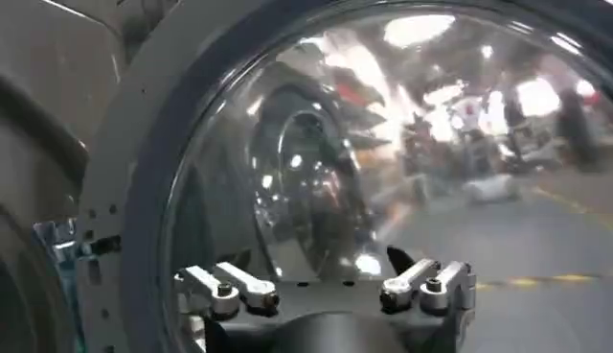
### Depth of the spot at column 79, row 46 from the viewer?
359 millimetres

